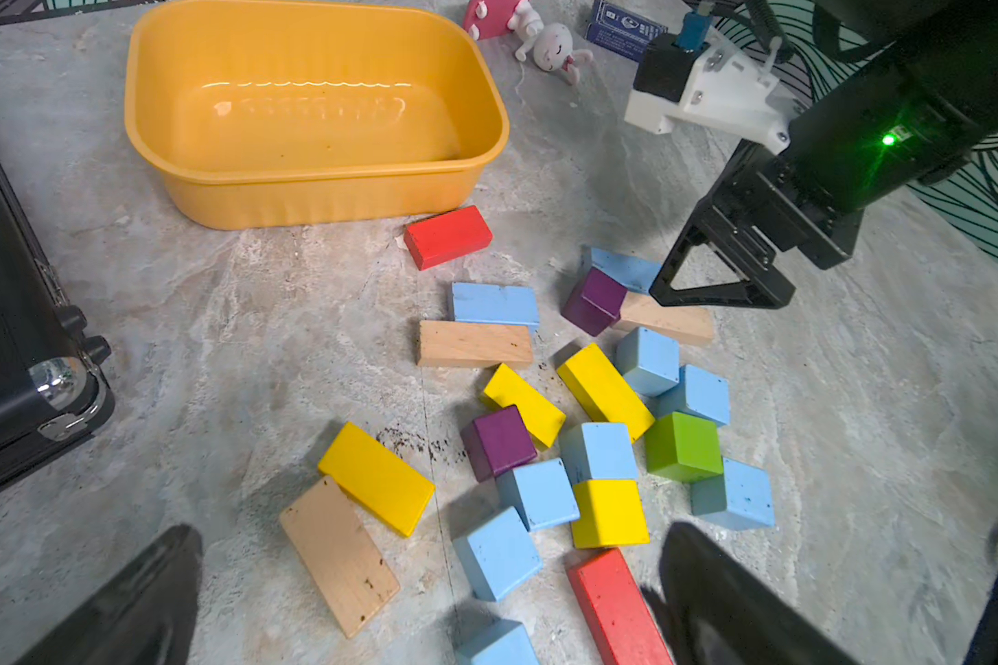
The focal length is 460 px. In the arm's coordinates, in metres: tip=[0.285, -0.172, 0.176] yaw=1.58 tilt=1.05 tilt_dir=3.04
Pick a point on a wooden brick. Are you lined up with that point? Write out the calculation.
Wooden brick: pixel (353, 578)
Going straight down, the gripper lands at: (372, 567)
Offset right in the image ≈ -0.008 m
Offset up in the image ≈ -0.004 m
Image right, in the arm's axes = (cos(yaw), sin(yaw)) = (cos(1.58), sin(1.58)) = (-0.009, 1.000)
Image up, in the arm's axes = (-sin(yaw), cos(yaw)) = (-1.000, -0.009)
Move = offset right * image right + offset up * image up = -0.008 * (-0.009, 1.000) + (-0.004) * (-1.000, -0.009) = (0.004, -0.008) m
Goal = tip + move = (0.285, -0.172) + (0.004, -0.008) = (0.289, -0.180) m
Distance to move = sqrt(0.004^2 + (-0.008)^2) = 0.009 m
Lined up (within 0.02 m)? 0.009 < 0.02, so yes
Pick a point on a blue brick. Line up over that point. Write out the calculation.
Blue brick: pixel (495, 552)
Going straight down, the gripper lands at: (372, 567)
Offset right in the image ≈ 0.061 m
Offset up in the image ≈ 0.006 m
Image right, in the arm's axes = (cos(yaw), sin(yaw)) = (cos(1.58), sin(1.58)) = (-0.009, 1.000)
Image up, in the arm's axes = (-sin(yaw), cos(yaw)) = (-1.000, -0.009)
Move = offset right * image right + offset up * image up = 0.061 * (-0.009, 1.000) + 0.006 * (-1.000, -0.009) = (-0.007, 0.061) m
Goal = tip + move = (0.285, -0.172) + (-0.007, 0.061) = (0.278, -0.111) m
Distance to move = sqrt((-0.007)^2 + 0.061^2) = 0.061 m
Lined up before the move (within 0.02 m)? 0.061 >= 0.02, so no
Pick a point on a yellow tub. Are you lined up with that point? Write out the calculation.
Yellow tub: pixel (303, 112)
Going straight down, the gripper lands at: (372, 567)
Offset right in the image ≈ -0.075 m
Offset up in the image ≈ 0.305 m
Image right, in the arm's axes = (cos(yaw), sin(yaw)) = (cos(1.58), sin(1.58)) = (-0.009, 1.000)
Image up, in the arm's axes = (-sin(yaw), cos(yaw)) = (-1.000, -0.009)
Move = offset right * image right + offset up * image up = -0.075 * (-0.009, 1.000) + 0.305 * (-1.000, -0.009) = (-0.304, -0.078) m
Goal = tip + move = (0.285, -0.172) + (-0.304, -0.078) = (-0.019, -0.250) m
Distance to move = sqrt((-0.304)^2 + (-0.078)^2) = 0.314 m
Lined up (within 0.02 m)? 0.314 >= 0.02, so no
